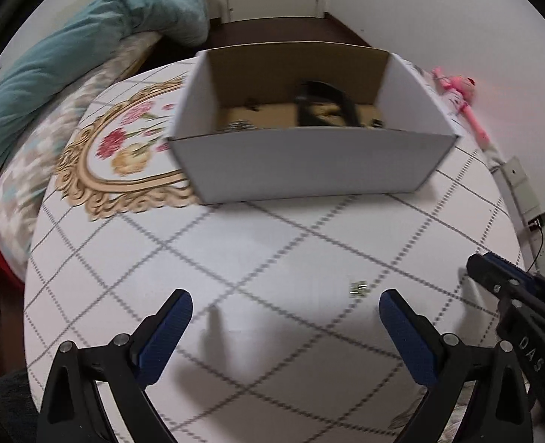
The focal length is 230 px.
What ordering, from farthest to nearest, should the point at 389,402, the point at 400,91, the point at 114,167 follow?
1. the point at 114,167
2. the point at 400,91
3. the point at 389,402

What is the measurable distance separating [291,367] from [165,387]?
3.42 inches

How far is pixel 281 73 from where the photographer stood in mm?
177

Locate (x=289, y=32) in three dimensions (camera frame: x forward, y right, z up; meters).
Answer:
(1.237, 0.098, 1.360)

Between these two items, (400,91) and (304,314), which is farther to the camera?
(400,91)

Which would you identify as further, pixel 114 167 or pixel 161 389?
pixel 114 167

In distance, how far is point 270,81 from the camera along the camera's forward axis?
7.27 inches

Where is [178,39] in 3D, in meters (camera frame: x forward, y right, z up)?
(0.681, -0.410, 0.763)

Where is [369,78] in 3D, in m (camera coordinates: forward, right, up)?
(0.178, 0.093, 0.141)

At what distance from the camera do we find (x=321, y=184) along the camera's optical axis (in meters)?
0.149

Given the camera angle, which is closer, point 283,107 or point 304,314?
point 304,314

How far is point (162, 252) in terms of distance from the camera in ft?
0.495

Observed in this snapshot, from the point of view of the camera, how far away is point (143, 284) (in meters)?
0.141

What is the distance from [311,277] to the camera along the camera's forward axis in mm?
141

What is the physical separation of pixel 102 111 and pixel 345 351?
0.403 metres

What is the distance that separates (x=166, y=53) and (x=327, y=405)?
1.664m

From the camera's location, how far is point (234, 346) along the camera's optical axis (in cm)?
12.4

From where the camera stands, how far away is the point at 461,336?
113mm

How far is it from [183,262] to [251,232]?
52 millimetres

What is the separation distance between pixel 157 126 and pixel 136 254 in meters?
0.139

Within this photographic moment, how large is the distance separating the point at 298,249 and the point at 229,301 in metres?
0.056

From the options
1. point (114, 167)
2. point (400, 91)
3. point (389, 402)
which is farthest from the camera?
point (114, 167)

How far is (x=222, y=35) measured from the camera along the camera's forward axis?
1.275 m
